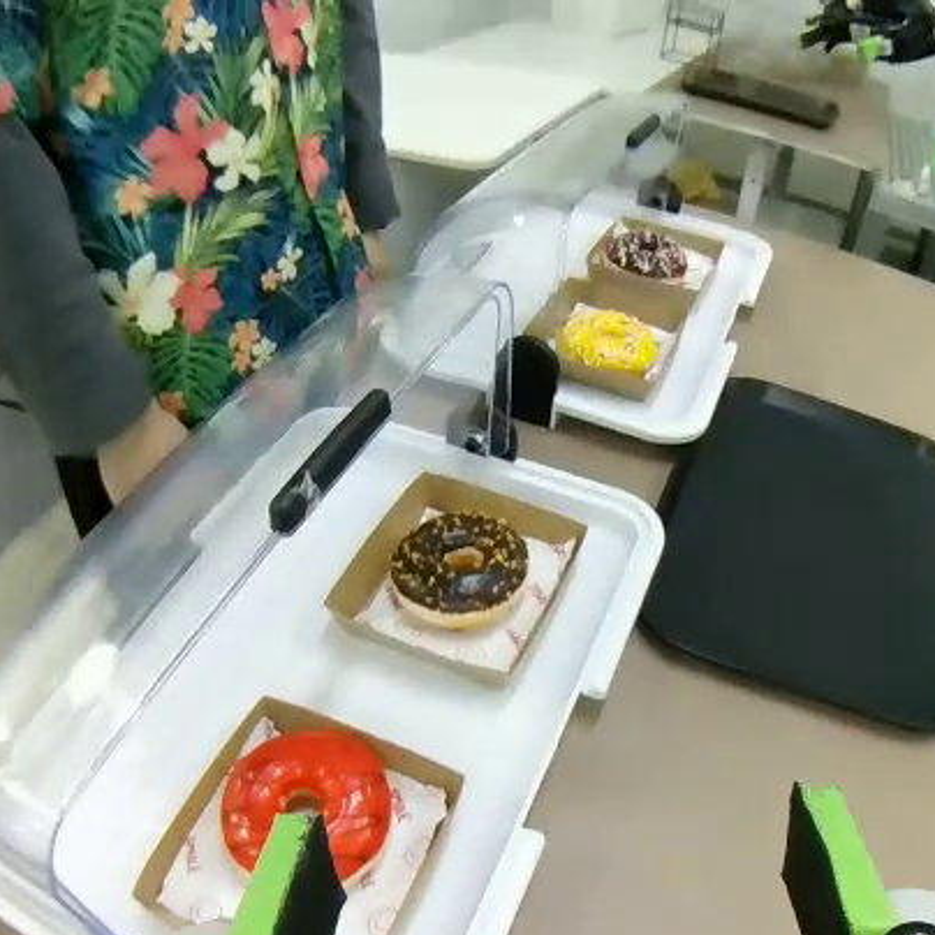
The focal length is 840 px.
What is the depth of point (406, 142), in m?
1.151
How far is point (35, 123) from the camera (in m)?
0.460
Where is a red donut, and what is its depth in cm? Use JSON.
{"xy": [320, 769], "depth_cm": 43.8}
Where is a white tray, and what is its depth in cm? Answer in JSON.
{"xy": [274, 642], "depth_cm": 53.4}
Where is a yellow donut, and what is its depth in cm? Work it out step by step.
Pixel: (598, 336)
Edge pixels: (561, 332), (659, 348)
Size in pixels = sqrt((659 - 561)^2 + (348 - 332)^2) = 99 px
True size: about 9.1 cm
Depth = focal length * true size / size in pixels = 840 * 9.1 / 99 = 77.2 cm
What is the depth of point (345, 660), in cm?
52.8
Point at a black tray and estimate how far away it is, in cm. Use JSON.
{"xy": [815, 577], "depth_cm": 61.6}
